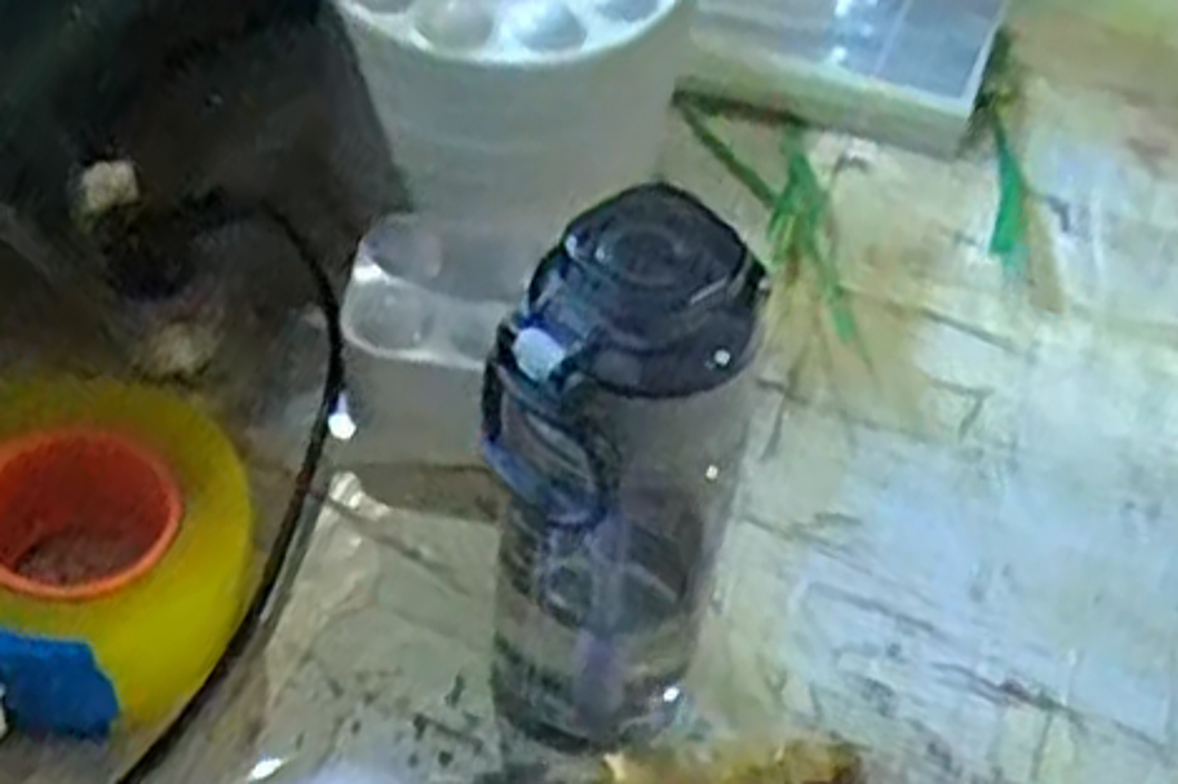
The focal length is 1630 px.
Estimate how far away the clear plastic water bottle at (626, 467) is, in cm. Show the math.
Endpoints: (650, 182), (572, 752)
Real size ~ 18.9 cm
Size in the image = sqrt((650 - 572)**2 + (752 - 182)**2) = 575 px
Distance from the camera = focal length * real size / size in the image = 1630 * 18.9 / 575 = 53.6 cm
